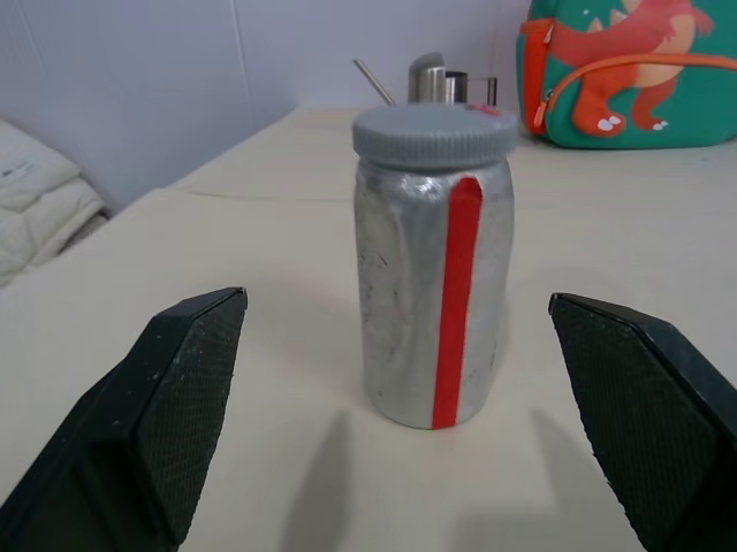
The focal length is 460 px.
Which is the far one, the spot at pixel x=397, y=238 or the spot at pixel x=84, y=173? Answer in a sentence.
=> The spot at pixel x=84, y=173, it's more distant.
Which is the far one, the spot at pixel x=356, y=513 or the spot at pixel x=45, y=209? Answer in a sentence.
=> The spot at pixel x=45, y=209, it's more distant.
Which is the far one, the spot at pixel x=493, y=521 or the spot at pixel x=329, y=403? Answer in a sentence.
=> The spot at pixel x=329, y=403, it's more distant.
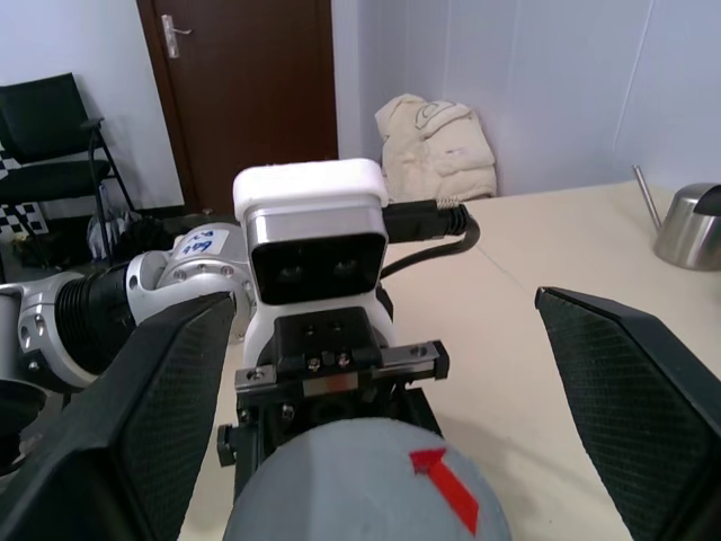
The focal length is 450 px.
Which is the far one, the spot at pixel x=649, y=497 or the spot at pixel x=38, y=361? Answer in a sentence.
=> The spot at pixel x=38, y=361, it's more distant.
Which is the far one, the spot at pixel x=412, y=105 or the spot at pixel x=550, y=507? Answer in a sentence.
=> The spot at pixel x=412, y=105, it's more distant.
